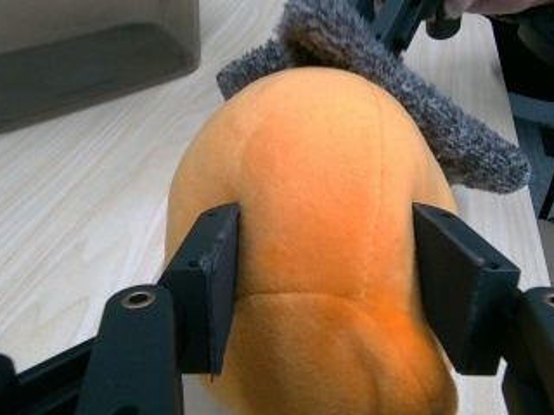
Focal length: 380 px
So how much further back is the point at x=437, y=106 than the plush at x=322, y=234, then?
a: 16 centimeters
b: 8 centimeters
b

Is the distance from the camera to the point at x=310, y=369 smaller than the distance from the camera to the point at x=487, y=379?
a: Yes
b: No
a

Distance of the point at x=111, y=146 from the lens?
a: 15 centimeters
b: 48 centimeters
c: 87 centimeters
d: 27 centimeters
d

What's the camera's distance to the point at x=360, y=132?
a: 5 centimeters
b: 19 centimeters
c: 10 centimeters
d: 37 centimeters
c

